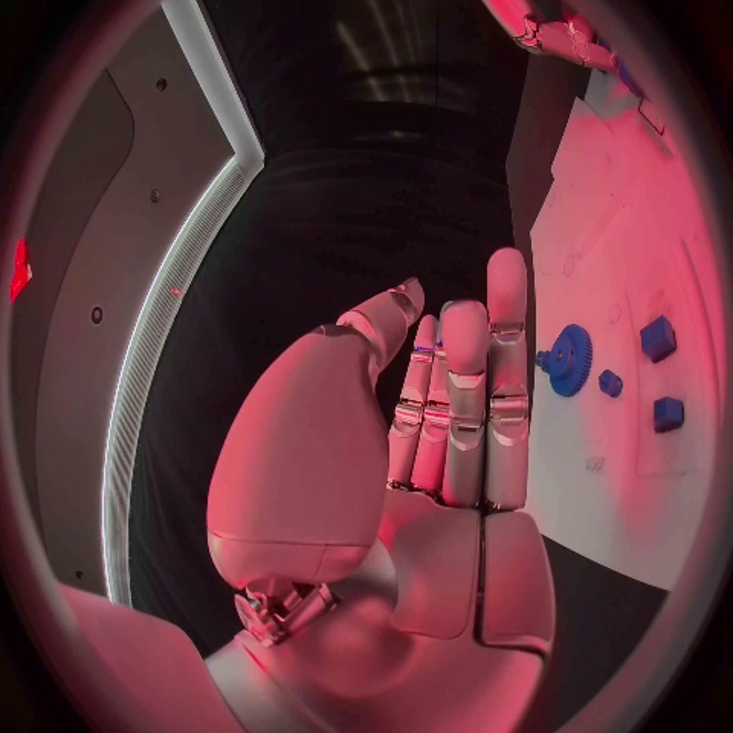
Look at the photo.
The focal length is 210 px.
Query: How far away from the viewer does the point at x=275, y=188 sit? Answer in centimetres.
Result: 108.9
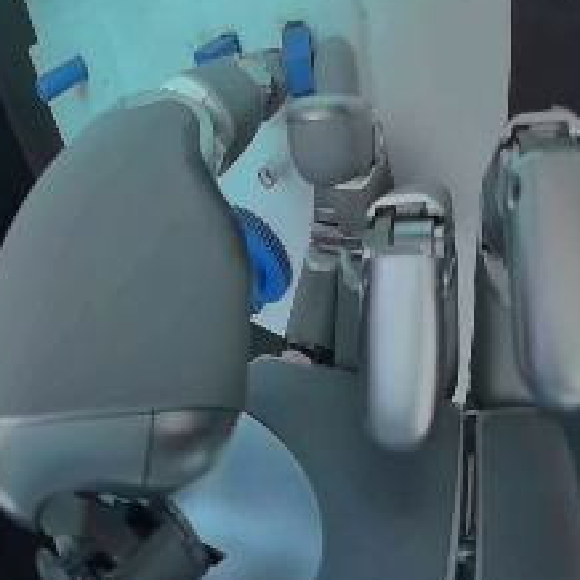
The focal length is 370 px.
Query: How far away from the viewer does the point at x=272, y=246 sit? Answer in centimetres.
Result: 21.2
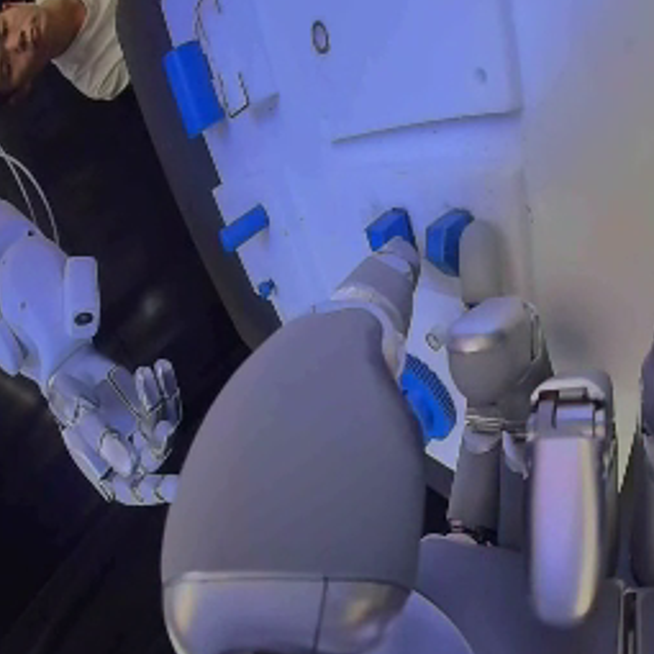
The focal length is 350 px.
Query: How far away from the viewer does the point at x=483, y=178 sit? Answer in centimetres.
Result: 11.0
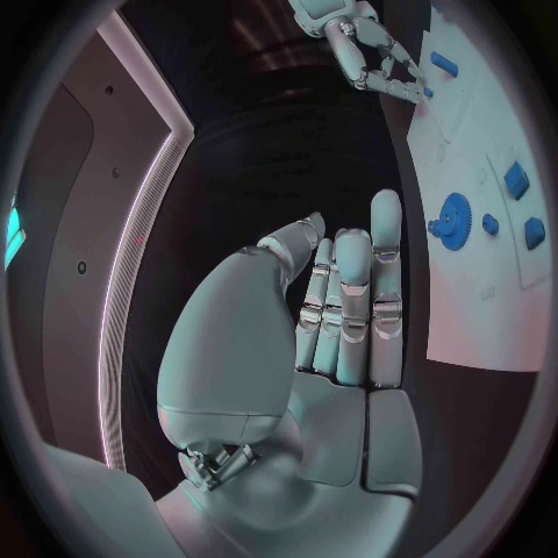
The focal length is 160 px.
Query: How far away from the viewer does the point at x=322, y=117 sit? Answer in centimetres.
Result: 73.5
